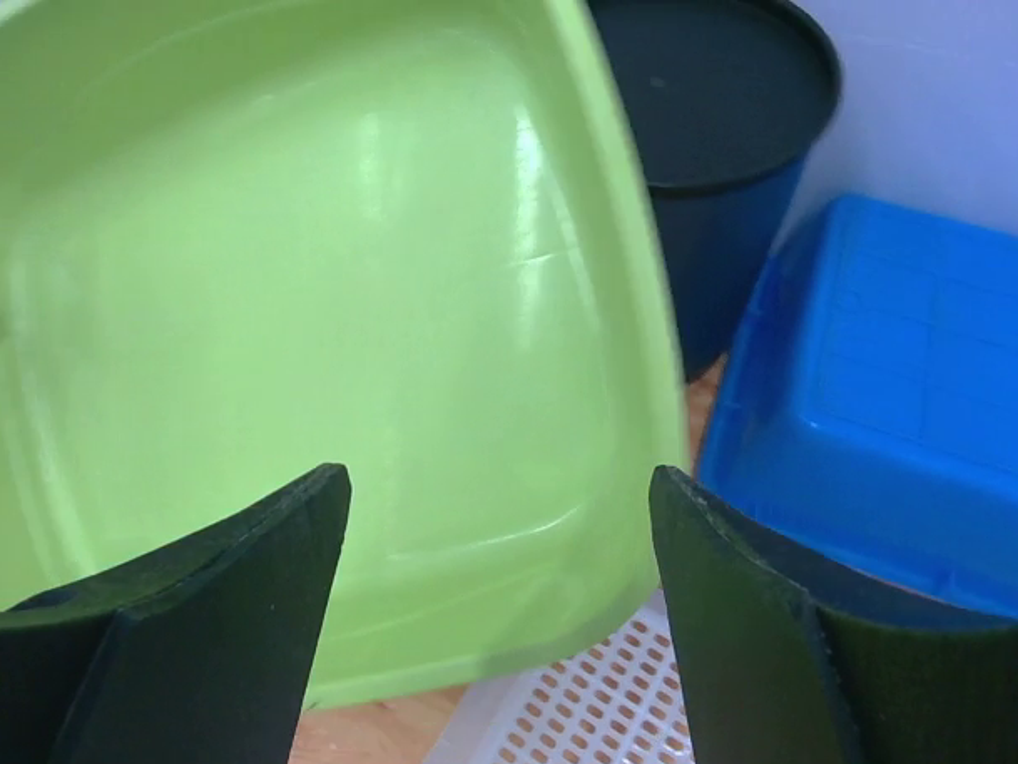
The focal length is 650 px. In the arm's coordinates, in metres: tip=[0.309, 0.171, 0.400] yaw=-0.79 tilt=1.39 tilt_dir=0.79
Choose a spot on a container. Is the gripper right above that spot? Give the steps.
Container: pixel (727, 82)
Where the gripper would land: (533, 651)
Error right in the picture: about 0.136 m
Error up in the picture: about 0.340 m
Picture right, in the arm's axes = (cos(yaw), sin(yaw)) = (cos(-0.79), sin(-0.79)) = (0.704, -0.710)
Picture up, in the arm's axes = (-sin(yaw), cos(yaw)) = (0.710, 0.704)
Move = error right * picture right + error up * picture up = 0.136 * (0.704, -0.710) + 0.340 * (0.710, 0.704) = (0.337, 0.143) m
Goal = tip + move = (0.309, 0.171) + (0.337, 0.143) = (0.646, 0.314) m
Distance to move = sqrt(0.337^2 + 0.143^2) = 0.366 m
Lined up (within 0.02 m)? 0.366 >= 0.02, so no
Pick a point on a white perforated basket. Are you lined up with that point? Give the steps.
White perforated basket: pixel (587, 728)
Where the gripper would land: (533, 651)
Error right in the picture: about 0.031 m
Error up in the picture: about -0.035 m
Picture right, in the arm's axes = (cos(yaw), sin(yaw)) = (cos(-0.79), sin(-0.79)) = (0.704, -0.710)
Picture up, in the arm's axes = (-sin(yaw), cos(yaw)) = (0.710, 0.704)
Move = error right * picture right + error up * picture up = 0.031 * (0.704, -0.710) + (-0.035) * (0.710, 0.704) = (-0.003, -0.047) m
Goal = tip + move = (0.309, 0.171) + (-0.003, -0.047) = (0.306, 0.124) m
Distance to move = sqrt((-0.003)^2 + (-0.047)^2) = 0.047 m
Lined up (within 0.02 m)? 0.047 >= 0.02, so no
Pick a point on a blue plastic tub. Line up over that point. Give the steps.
Blue plastic tub: pixel (888, 430)
Where the gripper would land: (533, 651)
Error right in the picture: about 0.236 m
Error up in the picture: about 0.139 m
Picture right, in the arm's axes = (cos(yaw), sin(yaw)) = (cos(-0.79), sin(-0.79)) = (0.704, -0.710)
Picture up, in the arm's axes = (-sin(yaw), cos(yaw)) = (0.710, 0.704)
Move = error right * picture right + error up * picture up = 0.236 * (0.704, -0.710) + 0.139 * (0.710, 0.704) = (0.265, -0.070) m
Goal = tip + move = (0.309, 0.171) + (0.265, -0.070) = (0.574, 0.101) m
Distance to move = sqrt(0.265^2 + (-0.070)^2) = 0.274 m
Lined up before moving (within 0.02 m)? 0.274 >= 0.02, so no
